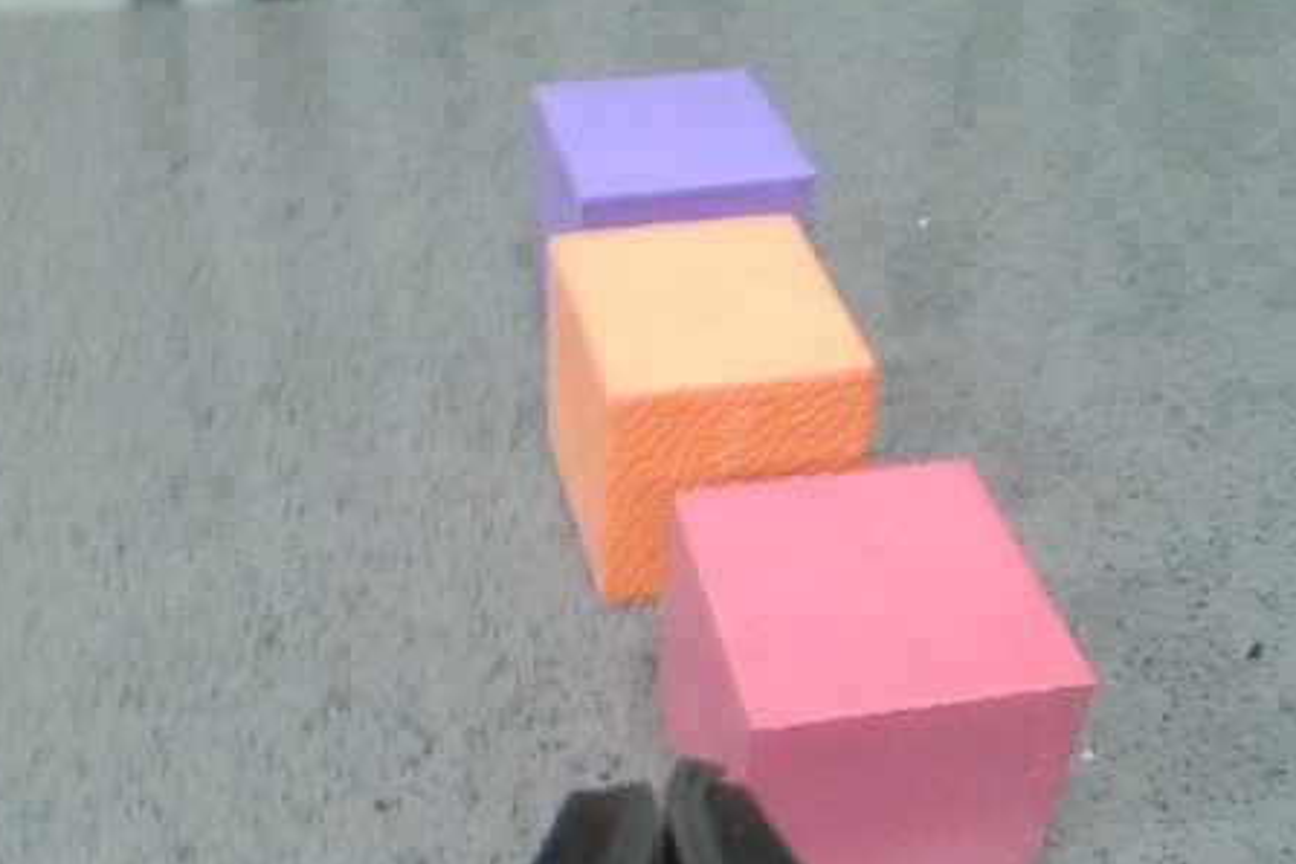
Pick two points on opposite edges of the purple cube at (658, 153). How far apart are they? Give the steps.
True span ≈ 7.0 cm
Edges: (535, 163), (798, 143)
Apparent span = √((798 - 535)² + (163 - 143)²) = 264 px
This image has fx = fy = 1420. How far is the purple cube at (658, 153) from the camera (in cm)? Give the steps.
Distance from the camera = focal length × true span / apparent span = 1420 × 7.0 / 264 = 37.7 cm
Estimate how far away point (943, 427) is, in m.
0.379
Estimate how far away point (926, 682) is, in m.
0.232
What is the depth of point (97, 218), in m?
0.442
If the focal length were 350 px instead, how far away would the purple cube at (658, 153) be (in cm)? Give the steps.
Distance from the camera = focal length × true span / apparent span = 350 × 7.0 / 264 = 9.3 cm
